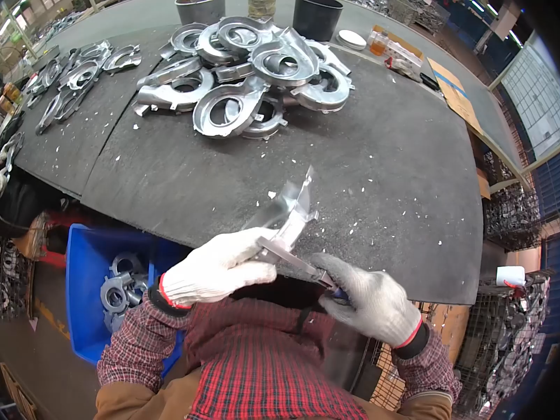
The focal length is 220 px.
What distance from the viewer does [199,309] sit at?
50.8 centimetres

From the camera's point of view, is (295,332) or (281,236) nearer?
(281,236)

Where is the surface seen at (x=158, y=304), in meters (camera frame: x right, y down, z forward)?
(-0.154, 0.124, 0.226)

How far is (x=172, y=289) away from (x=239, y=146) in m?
0.336

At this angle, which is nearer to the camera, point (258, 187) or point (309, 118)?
point (258, 187)

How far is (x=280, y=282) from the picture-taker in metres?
0.541

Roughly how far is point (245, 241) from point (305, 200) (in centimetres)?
10.3

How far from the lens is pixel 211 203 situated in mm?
422

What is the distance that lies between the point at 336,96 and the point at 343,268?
374 mm

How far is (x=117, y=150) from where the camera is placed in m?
0.425

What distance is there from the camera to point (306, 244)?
425mm

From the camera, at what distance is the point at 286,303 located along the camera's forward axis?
541mm

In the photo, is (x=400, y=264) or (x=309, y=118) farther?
(x=309, y=118)

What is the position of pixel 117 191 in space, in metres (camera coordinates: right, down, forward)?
(-0.375, -0.045, 0.397)

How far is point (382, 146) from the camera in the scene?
518 mm

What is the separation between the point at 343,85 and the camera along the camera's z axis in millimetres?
437

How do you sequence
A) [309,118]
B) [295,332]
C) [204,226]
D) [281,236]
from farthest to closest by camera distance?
[309,118], [295,332], [204,226], [281,236]

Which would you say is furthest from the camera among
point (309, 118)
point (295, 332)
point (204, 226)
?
point (309, 118)

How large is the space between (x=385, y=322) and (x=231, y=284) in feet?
0.664

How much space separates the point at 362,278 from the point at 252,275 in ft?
0.455

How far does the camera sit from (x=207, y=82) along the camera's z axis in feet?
1.527

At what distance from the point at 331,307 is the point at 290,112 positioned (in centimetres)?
45.6

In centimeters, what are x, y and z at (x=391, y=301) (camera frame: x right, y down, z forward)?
(14.8, 11.7, 23.7)
